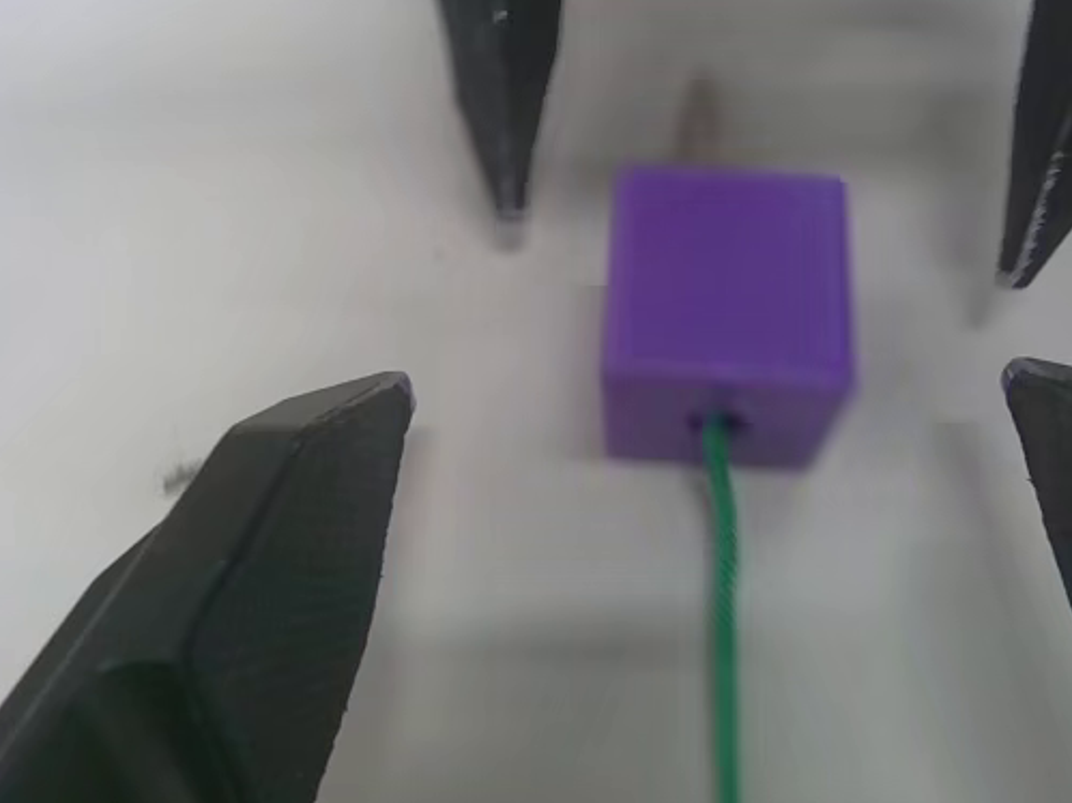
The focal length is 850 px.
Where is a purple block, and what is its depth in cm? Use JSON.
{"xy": [727, 299], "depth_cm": 9.7}
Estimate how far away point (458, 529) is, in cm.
10.9
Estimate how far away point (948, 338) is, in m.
0.123
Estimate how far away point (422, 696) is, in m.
0.097
